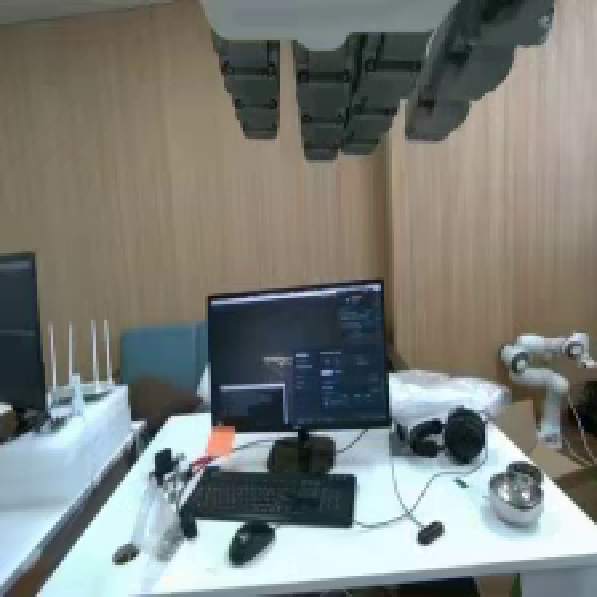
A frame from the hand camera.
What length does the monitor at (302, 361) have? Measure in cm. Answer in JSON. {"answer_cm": 52.3}
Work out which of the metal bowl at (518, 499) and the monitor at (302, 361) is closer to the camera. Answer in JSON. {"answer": "metal bowl"}
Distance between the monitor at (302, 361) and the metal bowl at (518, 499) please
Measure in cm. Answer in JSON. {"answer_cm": 59.3}
